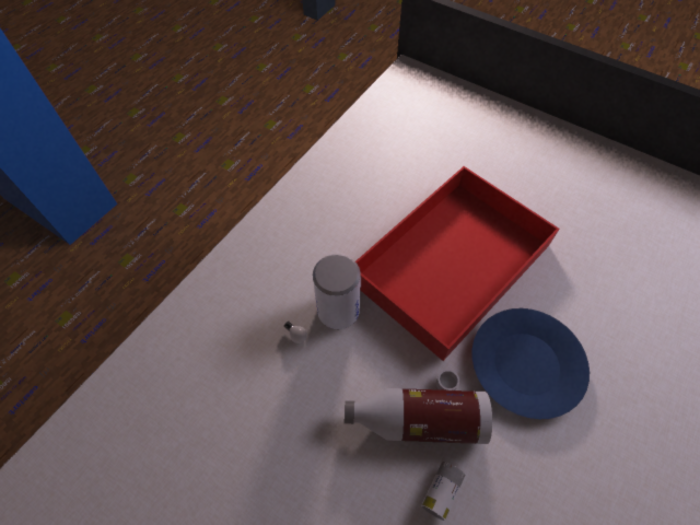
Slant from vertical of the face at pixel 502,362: 90 degrees
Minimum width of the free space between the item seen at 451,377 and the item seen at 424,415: 8 mm
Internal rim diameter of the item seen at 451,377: 25 mm
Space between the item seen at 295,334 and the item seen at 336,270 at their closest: 29 mm
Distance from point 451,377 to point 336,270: 232 mm
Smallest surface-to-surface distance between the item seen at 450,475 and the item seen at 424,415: 23 mm
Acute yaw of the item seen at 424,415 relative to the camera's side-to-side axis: 2 degrees
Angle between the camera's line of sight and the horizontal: 59 degrees
